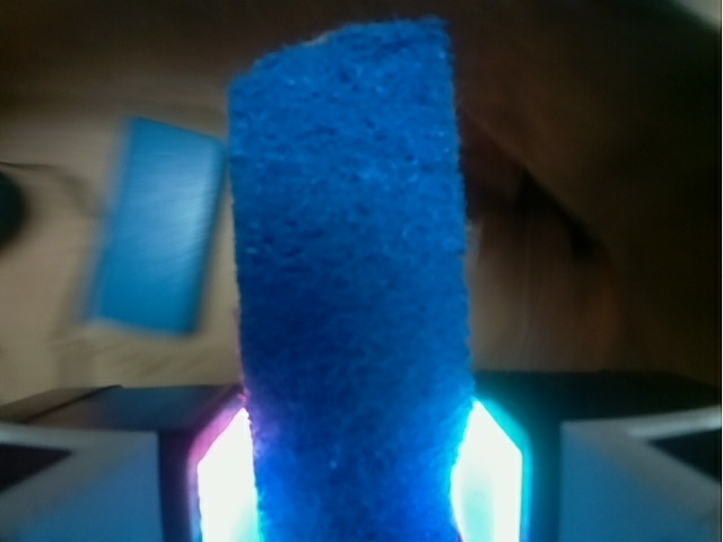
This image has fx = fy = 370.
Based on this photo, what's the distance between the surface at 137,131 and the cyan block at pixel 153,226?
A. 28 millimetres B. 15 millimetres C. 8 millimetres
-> A
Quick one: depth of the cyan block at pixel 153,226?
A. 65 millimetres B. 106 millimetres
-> B
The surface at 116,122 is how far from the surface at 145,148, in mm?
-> 11 millimetres
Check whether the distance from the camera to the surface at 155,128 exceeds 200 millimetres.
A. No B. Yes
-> A
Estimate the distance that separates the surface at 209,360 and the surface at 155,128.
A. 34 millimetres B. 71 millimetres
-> B
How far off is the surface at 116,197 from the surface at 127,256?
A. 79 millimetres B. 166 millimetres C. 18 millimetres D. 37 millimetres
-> C
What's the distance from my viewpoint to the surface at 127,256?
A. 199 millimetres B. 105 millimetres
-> B
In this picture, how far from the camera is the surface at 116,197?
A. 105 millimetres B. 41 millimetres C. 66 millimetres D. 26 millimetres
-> A
